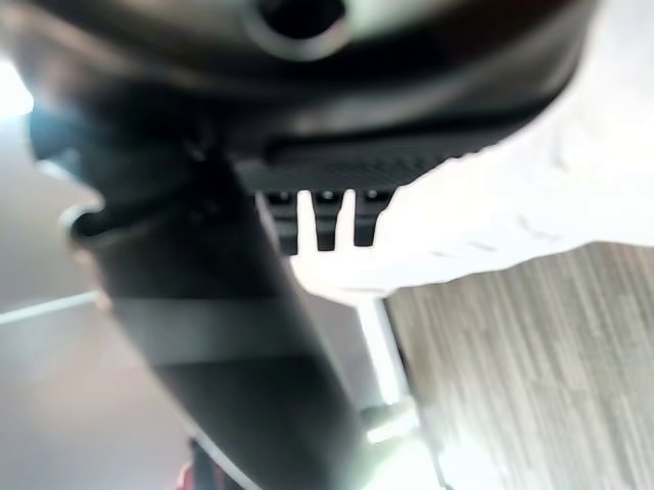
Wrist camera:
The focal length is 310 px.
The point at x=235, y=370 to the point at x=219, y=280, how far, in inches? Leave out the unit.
0.8
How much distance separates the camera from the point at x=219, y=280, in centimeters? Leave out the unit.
6.4
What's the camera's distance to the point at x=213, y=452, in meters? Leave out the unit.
0.075
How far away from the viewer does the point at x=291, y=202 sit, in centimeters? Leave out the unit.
11.1
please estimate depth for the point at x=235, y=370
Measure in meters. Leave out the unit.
0.068
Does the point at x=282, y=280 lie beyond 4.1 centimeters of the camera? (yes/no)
yes
